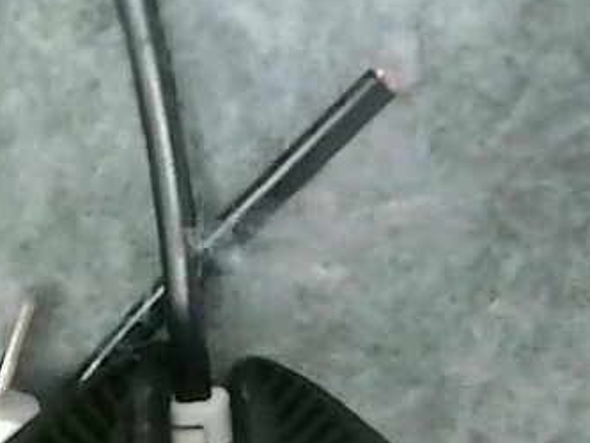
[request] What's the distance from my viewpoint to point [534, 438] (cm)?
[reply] 15
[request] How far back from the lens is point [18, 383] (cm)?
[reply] 12
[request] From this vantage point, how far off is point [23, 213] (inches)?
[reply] 5
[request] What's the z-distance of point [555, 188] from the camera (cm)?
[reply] 13
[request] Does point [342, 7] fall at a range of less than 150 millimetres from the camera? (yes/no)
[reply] Yes
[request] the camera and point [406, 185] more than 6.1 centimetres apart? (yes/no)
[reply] Yes
